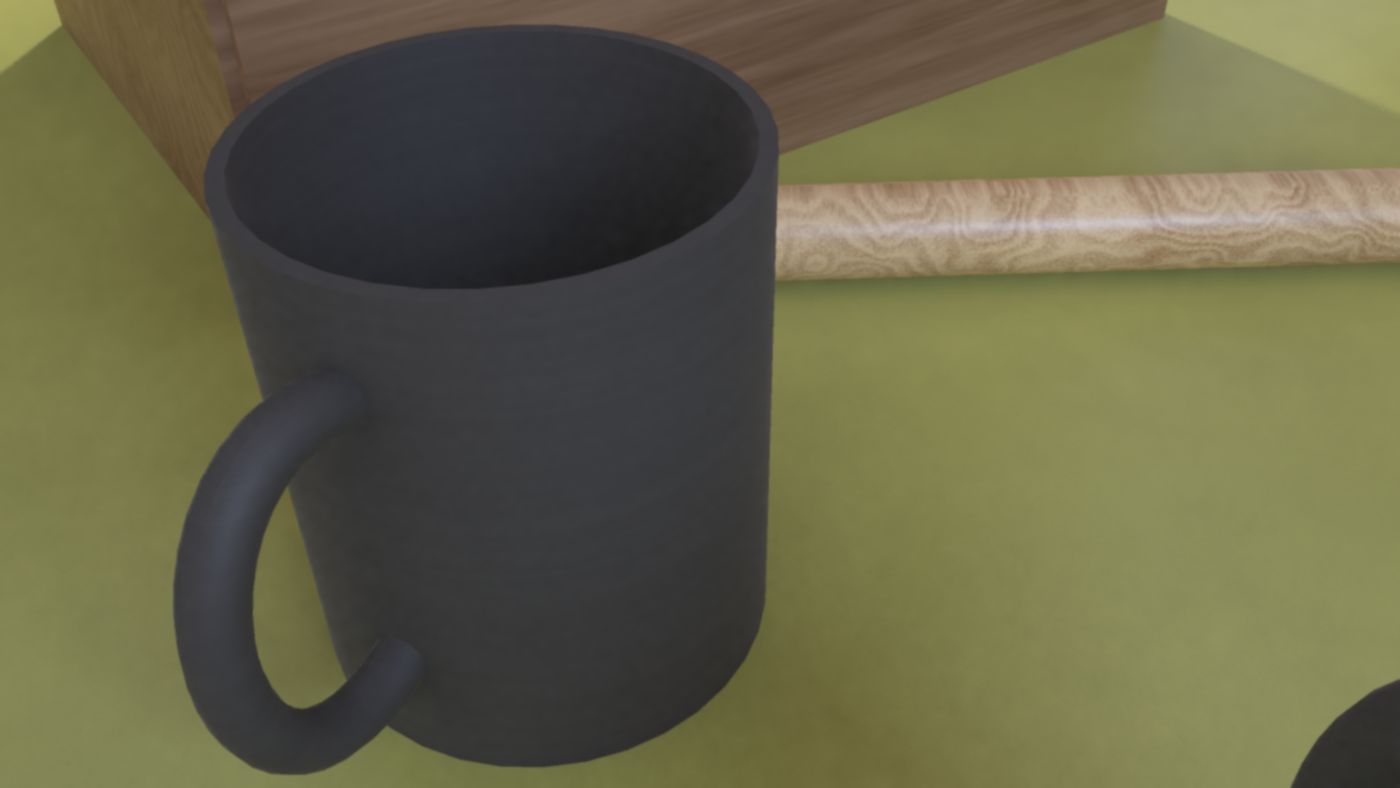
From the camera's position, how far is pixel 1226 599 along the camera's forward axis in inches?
10.23

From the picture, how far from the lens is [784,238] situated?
33.1cm

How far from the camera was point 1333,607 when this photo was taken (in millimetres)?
258

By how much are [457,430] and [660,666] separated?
6.6 centimetres

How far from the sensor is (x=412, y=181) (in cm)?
24.5

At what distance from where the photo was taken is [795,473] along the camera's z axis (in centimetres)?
29.0

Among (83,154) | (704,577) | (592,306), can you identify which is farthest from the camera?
(83,154)

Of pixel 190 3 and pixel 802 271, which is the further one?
pixel 802 271

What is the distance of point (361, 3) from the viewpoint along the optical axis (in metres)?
0.30

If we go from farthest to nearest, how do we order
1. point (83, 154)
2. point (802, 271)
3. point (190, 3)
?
point (83, 154) > point (802, 271) > point (190, 3)

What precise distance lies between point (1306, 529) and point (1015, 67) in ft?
0.73

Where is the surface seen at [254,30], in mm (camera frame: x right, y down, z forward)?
(-99, -80, 289)

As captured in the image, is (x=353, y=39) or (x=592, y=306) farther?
(x=353, y=39)

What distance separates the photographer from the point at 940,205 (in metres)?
0.33

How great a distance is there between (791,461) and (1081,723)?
8.7 cm

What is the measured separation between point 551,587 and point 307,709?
4.1 cm

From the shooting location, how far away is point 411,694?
0.22 meters

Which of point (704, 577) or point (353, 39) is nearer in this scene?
point (704, 577)

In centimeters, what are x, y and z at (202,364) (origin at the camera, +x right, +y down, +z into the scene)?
(-12.3, -0.7, 32.3)

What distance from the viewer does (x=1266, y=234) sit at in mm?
334

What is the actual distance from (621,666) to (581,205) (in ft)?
0.30

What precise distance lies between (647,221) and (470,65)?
0.143 ft

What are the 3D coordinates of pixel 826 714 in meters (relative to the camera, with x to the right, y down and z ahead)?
(0.023, 0.059, 0.239)
